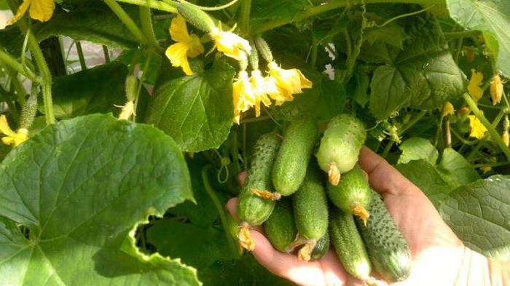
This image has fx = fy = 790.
In this picture, how far from the camera is the large cucumber leaf at <417, 73> in cm? Roughly is fine.
around 73 centimetres

